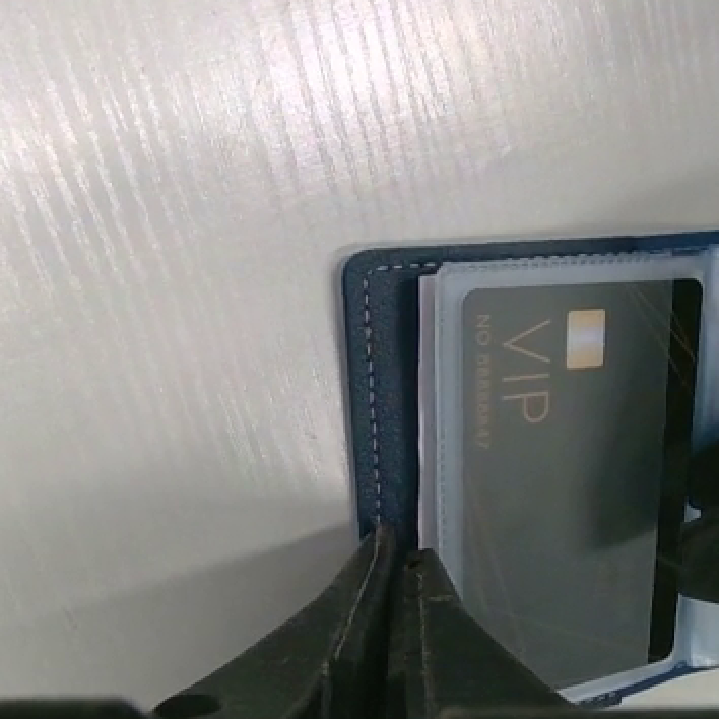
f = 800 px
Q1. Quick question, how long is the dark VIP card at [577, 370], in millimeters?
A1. 85 millimeters.

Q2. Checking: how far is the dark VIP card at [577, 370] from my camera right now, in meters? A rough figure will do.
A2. 0.15 meters.

